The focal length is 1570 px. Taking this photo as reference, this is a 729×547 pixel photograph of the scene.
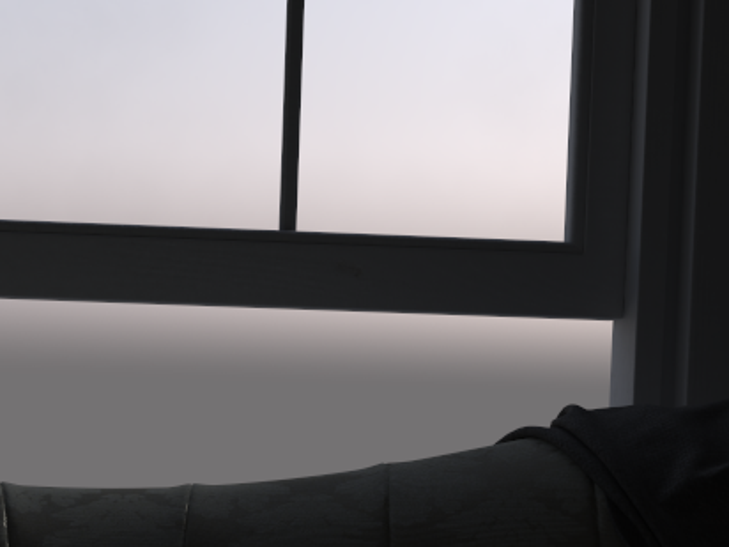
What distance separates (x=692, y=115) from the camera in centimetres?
219

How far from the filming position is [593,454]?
1644mm

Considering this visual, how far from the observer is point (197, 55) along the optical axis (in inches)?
85.5

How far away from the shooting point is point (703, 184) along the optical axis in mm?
2165

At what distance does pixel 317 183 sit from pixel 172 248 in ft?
0.73

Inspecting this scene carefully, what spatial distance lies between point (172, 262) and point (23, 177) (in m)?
0.23

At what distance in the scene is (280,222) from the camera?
7.13 feet

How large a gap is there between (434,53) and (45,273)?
2.02 ft

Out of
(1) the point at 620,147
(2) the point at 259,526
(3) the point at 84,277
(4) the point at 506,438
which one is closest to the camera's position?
(2) the point at 259,526

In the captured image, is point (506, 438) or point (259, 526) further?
point (506, 438)

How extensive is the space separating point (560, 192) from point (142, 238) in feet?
1.92

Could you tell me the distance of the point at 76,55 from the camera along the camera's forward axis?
7.04ft

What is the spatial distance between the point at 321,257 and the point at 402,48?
31 centimetres

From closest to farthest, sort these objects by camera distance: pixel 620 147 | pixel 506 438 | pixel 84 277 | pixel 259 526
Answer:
1. pixel 259 526
2. pixel 506 438
3. pixel 84 277
4. pixel 620 147

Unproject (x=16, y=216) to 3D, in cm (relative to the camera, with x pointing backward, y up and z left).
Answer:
(-212, 8, 47)

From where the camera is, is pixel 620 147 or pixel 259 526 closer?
pixel 259 526

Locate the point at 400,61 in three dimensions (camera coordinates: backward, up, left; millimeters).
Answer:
(-2221, 290, -47)

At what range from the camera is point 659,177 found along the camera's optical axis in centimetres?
219

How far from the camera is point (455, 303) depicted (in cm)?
218

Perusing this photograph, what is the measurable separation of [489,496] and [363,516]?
130mm

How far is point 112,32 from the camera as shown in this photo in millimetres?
2155

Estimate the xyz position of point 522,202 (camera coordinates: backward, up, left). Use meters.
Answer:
(-2.24, 0.10, -0.22)
